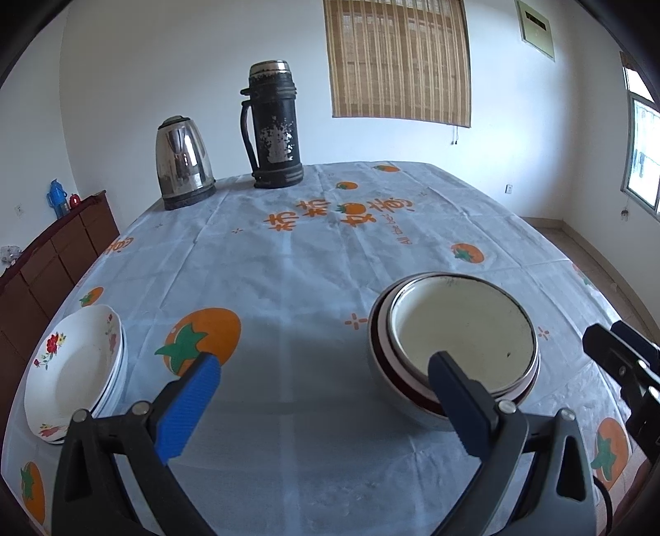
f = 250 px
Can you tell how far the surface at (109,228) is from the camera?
Approximately 174.7 centimetres
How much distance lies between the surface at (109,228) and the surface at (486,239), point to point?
Approximately 274.5 centimetres
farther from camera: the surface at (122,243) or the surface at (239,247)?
The surface at (122,243)
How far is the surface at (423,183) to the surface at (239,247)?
Approximately 49.4 centimetres
